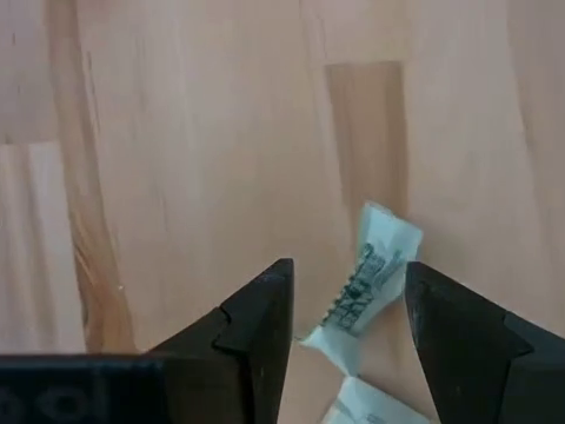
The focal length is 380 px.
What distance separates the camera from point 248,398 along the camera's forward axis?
0.216ft

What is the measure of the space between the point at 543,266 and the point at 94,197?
0.181 meters

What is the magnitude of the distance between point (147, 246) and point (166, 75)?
0.063 meters

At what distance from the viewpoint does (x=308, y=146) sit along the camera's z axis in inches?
5.87

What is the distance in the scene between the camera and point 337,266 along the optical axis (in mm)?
146

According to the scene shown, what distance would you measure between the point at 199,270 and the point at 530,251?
137 millimetres

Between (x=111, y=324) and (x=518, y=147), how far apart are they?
0.177 metres

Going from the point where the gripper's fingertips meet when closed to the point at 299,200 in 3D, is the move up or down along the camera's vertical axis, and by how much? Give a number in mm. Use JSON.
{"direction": "up", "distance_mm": 24}

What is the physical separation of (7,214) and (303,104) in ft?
0.362

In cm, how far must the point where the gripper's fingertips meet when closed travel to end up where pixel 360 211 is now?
4.7

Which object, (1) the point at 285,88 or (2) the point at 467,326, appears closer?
(2) the point at 467,326

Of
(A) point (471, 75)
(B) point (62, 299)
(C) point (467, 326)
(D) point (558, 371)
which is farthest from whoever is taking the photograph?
(A) point (471, 75)

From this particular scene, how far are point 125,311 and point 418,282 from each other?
0.101 meters

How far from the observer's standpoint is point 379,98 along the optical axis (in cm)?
15.3

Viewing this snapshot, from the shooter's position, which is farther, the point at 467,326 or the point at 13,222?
the point at 13,222

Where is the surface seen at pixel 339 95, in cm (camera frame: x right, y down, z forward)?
(2.3, -4.7, 15.2)

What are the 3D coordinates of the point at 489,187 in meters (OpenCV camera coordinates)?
(0.088, -0.010, 0.154)

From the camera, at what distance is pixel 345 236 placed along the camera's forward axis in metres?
0.147

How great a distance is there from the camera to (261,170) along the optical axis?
14.7cm

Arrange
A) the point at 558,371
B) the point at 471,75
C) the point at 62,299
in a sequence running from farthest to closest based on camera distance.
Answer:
the point at 471,75
the point at 62,299
the point at 558,371

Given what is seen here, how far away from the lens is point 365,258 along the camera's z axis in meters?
0.142

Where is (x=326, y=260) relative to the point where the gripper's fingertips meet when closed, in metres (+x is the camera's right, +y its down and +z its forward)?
(-0.004, -0.001, 0.038)

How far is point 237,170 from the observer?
0.146 metres

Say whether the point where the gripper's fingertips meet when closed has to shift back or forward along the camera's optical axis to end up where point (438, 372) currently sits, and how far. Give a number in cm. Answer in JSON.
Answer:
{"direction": "back", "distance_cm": 2.6}

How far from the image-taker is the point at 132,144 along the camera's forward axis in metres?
0.143

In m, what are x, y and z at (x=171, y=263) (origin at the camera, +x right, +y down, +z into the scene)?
(-0.039, 0.018, 0.141)

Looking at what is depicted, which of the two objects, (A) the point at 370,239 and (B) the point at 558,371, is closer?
(B) the point at 558,371
